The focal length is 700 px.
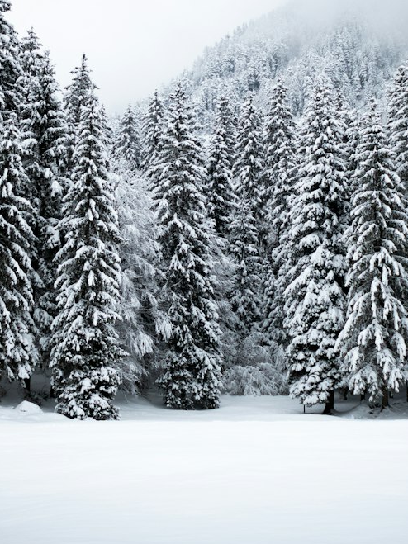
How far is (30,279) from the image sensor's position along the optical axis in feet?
113

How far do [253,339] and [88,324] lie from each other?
16.7m

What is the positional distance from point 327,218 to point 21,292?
16.7 meters

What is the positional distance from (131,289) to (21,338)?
613cm

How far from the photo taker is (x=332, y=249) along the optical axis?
126 ft

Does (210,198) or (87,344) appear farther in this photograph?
(210,198)

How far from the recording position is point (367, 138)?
35.9 meters

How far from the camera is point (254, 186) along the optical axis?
49155 mm

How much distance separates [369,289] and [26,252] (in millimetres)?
16891

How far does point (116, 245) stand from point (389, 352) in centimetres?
1388

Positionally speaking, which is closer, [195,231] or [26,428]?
[26,428]

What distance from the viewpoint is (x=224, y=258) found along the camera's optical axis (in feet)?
141

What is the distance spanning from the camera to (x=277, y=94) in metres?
51.0

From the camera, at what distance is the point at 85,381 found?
30.6 meters

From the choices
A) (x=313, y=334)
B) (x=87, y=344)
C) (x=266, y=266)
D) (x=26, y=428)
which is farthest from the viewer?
(x=266, y=266)

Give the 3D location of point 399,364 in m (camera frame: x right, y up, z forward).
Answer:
(9.41, -4.41, 34.92)

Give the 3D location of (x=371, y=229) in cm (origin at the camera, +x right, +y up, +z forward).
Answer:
(822, 208, 3478)

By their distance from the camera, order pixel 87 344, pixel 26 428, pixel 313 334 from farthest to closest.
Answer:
pixel 313 334, pixel 87 344, pixel 26 428

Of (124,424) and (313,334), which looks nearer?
(124,424)

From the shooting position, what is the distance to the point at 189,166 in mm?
40591

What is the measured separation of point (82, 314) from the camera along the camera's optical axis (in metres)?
31.2

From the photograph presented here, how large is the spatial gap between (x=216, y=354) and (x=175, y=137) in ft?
42.3

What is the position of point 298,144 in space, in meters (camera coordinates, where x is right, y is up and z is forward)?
(6.28, 8.41, 46.19)
